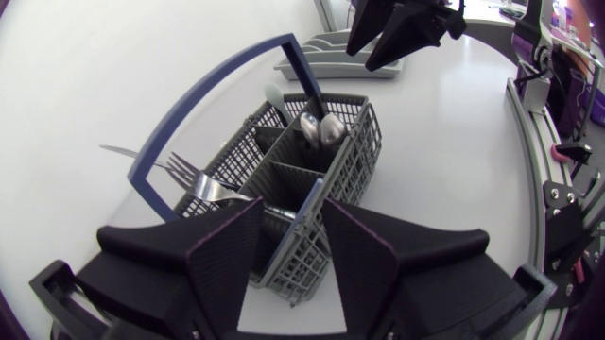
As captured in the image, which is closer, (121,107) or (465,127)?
(465,127)

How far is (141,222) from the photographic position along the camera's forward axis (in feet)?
1.337

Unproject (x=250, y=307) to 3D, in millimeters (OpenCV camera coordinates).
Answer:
(-53, 192, 214)

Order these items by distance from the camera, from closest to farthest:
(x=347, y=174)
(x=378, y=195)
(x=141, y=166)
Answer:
(x=141, y=166) → (x=347, y=174) → (x=378, y=195)

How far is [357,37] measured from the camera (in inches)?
8.70

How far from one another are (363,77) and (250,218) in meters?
0.488

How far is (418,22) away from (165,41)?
2.347 feet

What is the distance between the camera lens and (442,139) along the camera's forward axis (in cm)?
28.2

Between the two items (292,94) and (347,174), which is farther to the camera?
(292,94)

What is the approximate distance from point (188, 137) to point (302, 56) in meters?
0.518

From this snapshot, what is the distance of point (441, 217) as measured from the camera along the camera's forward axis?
0.208m

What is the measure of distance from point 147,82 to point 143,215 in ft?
1.327

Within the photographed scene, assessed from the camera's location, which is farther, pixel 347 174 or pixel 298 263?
pixel 347 174

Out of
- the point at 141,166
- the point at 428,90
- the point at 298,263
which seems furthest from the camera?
the point at 428,90

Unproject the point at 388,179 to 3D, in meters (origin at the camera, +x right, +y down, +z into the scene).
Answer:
(0.131, 0.036, 0.277)

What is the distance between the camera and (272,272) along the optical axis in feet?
0.436

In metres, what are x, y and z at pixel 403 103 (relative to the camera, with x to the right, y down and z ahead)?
(0.214, -0.099, 0.372)

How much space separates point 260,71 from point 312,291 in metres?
0.768

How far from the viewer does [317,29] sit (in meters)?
1.196

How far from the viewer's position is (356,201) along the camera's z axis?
232 millimetres

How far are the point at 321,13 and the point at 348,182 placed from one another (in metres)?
0.942

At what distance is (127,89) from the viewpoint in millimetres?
482

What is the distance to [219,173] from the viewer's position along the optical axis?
254 mm
